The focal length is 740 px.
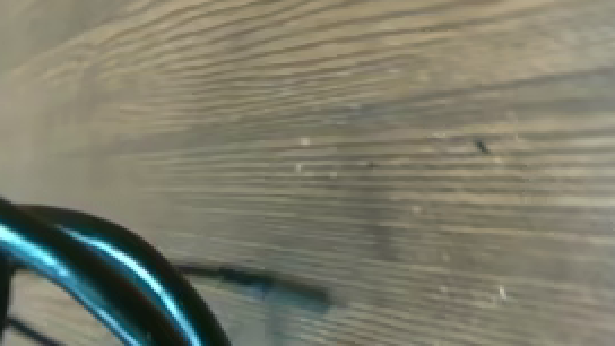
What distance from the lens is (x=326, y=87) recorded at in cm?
27.1

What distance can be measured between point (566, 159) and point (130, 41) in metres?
0.265

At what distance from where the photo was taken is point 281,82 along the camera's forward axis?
0.292m

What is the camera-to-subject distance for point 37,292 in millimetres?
547

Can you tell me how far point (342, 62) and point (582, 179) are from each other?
99 mm

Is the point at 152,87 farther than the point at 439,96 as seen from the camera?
Yes

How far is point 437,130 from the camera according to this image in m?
0.232

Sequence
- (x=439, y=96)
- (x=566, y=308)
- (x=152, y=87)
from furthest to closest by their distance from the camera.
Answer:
(x=152, y=87) → (x=439, y=96) → (x=566, y=308)

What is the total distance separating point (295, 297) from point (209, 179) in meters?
0.075

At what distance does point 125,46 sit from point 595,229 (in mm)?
283

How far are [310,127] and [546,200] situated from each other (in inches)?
4.00

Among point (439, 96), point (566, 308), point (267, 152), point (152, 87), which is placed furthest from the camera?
point (152, 87)

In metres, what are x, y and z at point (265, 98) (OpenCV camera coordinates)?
(-0.018, -0.031, 0.301)

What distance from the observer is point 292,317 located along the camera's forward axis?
0.297m

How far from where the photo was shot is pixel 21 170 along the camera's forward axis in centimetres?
56.2

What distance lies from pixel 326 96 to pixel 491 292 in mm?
94

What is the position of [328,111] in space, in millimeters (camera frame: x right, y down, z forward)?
(7, -23, 271)

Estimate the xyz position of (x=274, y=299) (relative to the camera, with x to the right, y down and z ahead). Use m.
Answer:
(-0.014, 0.052, 0.305)

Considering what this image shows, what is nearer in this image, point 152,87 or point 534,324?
point 534,324

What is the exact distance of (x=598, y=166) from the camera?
19.2 cm

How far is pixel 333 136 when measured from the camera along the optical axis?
27.0cm

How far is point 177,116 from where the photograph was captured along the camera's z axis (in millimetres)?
358

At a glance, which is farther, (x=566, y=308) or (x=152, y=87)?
(x=152, y=87)
